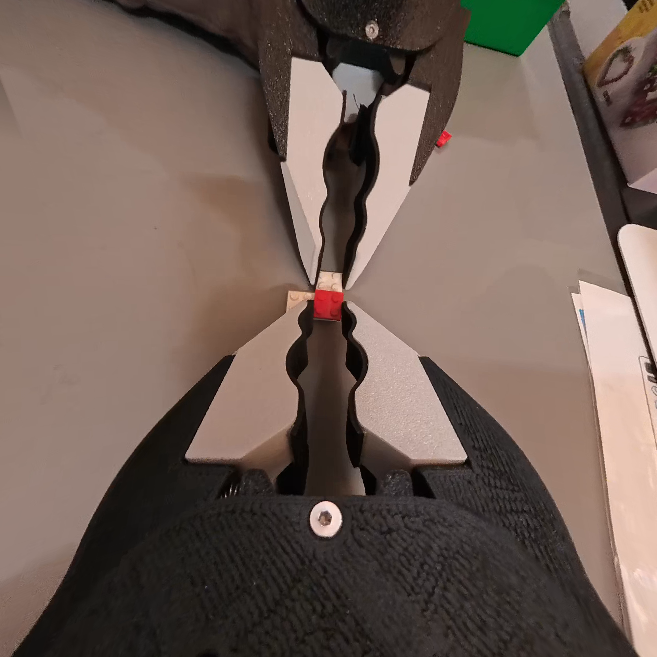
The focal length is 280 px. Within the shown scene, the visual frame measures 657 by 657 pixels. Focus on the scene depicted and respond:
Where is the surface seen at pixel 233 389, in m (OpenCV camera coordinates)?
(-0.028, 0.018, 0.083)

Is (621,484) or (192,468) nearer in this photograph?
(192,468)

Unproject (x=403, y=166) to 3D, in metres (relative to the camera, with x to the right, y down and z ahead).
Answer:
(0.038, -0.082, 0.140)

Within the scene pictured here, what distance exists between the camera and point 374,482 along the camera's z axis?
140 millimetres

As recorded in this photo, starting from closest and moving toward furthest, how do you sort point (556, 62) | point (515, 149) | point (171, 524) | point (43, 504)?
point (171, 524), point (43, 504), point (515, 149), point (556, 62)

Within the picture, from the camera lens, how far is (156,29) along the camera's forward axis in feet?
0.693

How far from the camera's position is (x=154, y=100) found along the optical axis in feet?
0.622

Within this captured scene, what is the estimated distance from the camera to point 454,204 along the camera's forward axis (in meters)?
0.218

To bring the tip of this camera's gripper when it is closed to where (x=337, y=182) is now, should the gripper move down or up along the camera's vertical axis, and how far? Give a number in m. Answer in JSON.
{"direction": "up", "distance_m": 0.093}

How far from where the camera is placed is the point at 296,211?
0.146 meters

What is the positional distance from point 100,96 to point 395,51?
0.191 m

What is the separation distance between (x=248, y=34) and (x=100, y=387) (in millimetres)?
254

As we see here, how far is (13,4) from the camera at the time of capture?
191 millimetres

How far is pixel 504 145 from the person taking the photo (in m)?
0.256

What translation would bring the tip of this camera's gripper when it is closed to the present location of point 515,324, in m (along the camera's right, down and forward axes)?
(0.131, 0.011, 0.040)

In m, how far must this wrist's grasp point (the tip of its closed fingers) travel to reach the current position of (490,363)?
0.114

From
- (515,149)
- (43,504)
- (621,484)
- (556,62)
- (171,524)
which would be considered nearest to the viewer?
(171,524)

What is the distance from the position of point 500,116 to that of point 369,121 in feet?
0.751

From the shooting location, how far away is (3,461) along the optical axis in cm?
11.4

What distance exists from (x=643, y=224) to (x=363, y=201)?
12.07 inches

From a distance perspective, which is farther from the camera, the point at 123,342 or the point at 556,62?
the point at 556,62

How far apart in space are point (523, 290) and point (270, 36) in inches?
8.38

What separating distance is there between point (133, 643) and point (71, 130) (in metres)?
0.248

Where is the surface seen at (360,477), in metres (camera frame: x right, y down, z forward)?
(0.016, 0.076, 0.141)

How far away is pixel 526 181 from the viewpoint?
24.7 centimetres

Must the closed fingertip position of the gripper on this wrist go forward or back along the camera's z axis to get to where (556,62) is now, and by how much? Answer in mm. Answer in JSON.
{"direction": "forward", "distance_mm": 179}

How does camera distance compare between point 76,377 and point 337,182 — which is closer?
point 76,377
